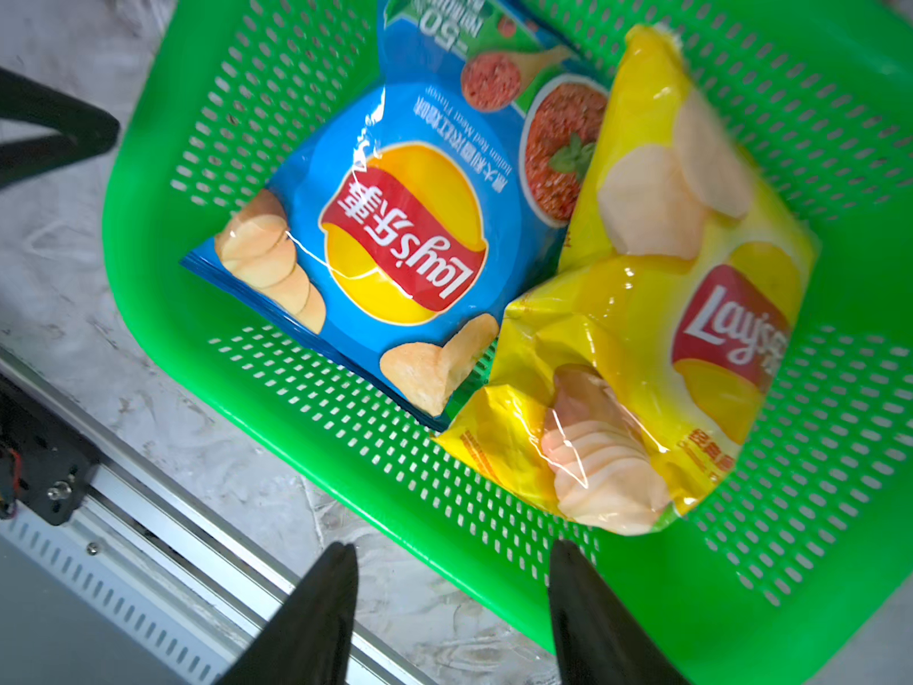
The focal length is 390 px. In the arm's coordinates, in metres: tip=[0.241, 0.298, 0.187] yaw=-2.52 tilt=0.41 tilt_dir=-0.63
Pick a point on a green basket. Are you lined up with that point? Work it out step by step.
Green basket: at (870, 122)
Going straight down, the gripper lands at: (475, 462)
Offset right in the image ≈ 0.158 m
Offset up in the image ≈ 0.131 m
Image right, in the arm's axes = (cos(yaw), sin(yaw)) = (cos(-2.52), sin(-2.52)) = (-0.813, -0.582)
Image up, in the arm's axes = (-sin(yaw), cos(yaw)) = (0.582, -0.813)
Move = offset right × image right + offset up × image up = 0.158 × (-0.813, -0.582) + 0.131 × (0.582, -0.813) = (-0.052, -0.198) m
New position = tip + move = (0.241, 0.298) + (-0.052, -0.198) = (0.189, 0.100) m
Distance to move = √((-0.052)² + (-0.198)²) = 0.205 m
Lined up (within 0.02 m)? 0.205 ≥ 0.02, so no
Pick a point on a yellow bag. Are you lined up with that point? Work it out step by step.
Yellow bag: at (607, 420)
Going straight down, the gripper lands at: (475, 462)
Offset right in the image ≈ 0.052 m
Offset up in the image ≈ 0.018 m
Image right, in the arm's axes = (cos(yaw), sin(yaw)) = (cos(-2.52), sin(-2.52)) = (-0.813, -0.582)
Image up, in the arm's axes = (-sin(yaw), cos(yaw)) = (0.582, -0.813)
Move = offset right × image right + offset up × image up = 0.052 × (-0.813, -0.582) + 0.018 × (0.582, -0.813) = (-0.032, -0.045) m
New position = tip + move = (0.241, 0.298) + (-0.032, -0.045) = (0.209, 0.253) m
Distance to move = √((-0.032)² + (-0.045)²) = 0.055 m
Lined up (within 0.02 m)? 0.055 ≥ 0.02, so no
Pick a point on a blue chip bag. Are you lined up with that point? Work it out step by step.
Blue chip bag: at (402, 227)
Going straight down, the gripper lands at: (475, 462)
Offset right in the image ≈ -0.036 m
Offset up in the image ≈ 0.092 m
Image right, in the arm's axes = (cos(yaw), sin(yaw)) = (cos(-2.52), sin(-2.52)) = (-0.813, -0.582)
Image up, in the arm's axes = (-sin(yaw), cos(yaw)) = (0.582, -0.813)
Move = offset right × image right + offset up × image up = -0.036 × (-0.813, -0.582) + 0.092 × (0.582, -0.813) = (0.083, -0.054) m
New position = tip + move = (0.241, 0.298) + (0.083, -0.054) = (0.324, 0.244) m
Distance to move = √(0.083² + (-0.054)²) = 0.099 m
Lined up (within 0.02 m)? 0.099 ≥ 0.02, so no
